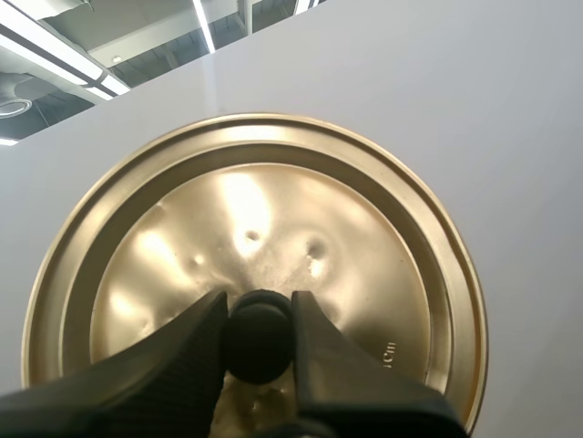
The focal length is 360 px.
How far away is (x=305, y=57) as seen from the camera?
37.0 cm

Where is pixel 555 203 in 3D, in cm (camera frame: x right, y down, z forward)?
(30.4, -1.7, 41.4)

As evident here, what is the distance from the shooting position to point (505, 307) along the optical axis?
430 mm

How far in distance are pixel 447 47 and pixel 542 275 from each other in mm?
293

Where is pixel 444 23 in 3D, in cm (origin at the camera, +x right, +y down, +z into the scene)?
(15.9, -21.1, 37.9)

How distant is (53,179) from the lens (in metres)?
0.336

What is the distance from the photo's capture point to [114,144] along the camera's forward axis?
343mm

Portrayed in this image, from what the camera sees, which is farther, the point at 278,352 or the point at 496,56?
the point at 496,56

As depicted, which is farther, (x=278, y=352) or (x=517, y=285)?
(x=517, y=285)

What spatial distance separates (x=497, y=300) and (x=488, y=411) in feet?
0.486

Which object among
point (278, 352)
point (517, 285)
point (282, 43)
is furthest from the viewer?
point (517, 285)

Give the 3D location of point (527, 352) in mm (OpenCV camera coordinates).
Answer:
(291, 170, 444)

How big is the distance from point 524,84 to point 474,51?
68 mm

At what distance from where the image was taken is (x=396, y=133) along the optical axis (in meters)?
0.377

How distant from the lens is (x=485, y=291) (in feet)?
1.370

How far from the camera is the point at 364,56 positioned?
1.230 feet

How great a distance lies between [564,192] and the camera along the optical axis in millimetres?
413

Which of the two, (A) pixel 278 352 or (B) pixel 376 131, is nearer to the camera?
(A) pixel 278 352

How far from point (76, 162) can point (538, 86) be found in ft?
1.619

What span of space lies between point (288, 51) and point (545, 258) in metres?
0.386

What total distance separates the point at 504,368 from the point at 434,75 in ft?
1.206

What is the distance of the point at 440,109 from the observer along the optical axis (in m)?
0.381

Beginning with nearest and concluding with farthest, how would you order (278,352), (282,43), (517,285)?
(278,352) → (282,43) → (517,285)
